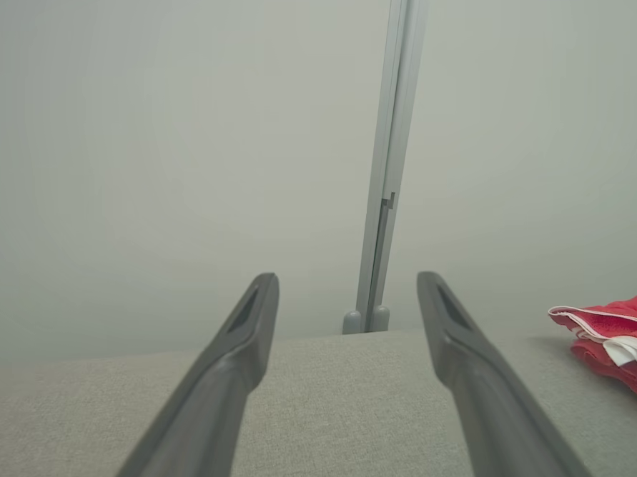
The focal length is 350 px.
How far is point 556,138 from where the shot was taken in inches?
28.31

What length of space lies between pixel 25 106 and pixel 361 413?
59.2 centimetres

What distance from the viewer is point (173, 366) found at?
0.394 meters

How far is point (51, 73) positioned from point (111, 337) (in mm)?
428

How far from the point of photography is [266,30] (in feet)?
1.776

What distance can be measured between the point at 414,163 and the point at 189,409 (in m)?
0.667

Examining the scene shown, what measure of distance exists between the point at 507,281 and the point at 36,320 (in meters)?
0.962

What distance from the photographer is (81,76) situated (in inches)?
20.19

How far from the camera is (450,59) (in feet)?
2.021

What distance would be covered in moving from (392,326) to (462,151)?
415mm

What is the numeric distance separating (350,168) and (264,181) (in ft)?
0.517

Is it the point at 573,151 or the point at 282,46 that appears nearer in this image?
the point at 282,46

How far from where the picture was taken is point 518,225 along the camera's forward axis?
30.87 inches

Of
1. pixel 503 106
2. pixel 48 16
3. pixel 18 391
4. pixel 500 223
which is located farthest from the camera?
pixel 500 223

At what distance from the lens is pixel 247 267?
2.187 feet

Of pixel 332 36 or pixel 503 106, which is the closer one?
pixel 332 36

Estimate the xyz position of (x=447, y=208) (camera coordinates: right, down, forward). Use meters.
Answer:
(0.273, -0.062, 0.727)

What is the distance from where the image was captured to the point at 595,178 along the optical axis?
78.4cm

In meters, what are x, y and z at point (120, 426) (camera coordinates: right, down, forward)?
(-0.165, 0.158, 0.308)

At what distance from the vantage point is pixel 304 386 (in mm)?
355

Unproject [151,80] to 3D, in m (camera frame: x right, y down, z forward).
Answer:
(-0.243, -0.232, 0.534)

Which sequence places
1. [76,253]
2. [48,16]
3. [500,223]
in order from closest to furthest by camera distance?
[48,16] → [76,253] → [500,223]

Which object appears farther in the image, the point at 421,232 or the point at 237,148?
the point at 421,232
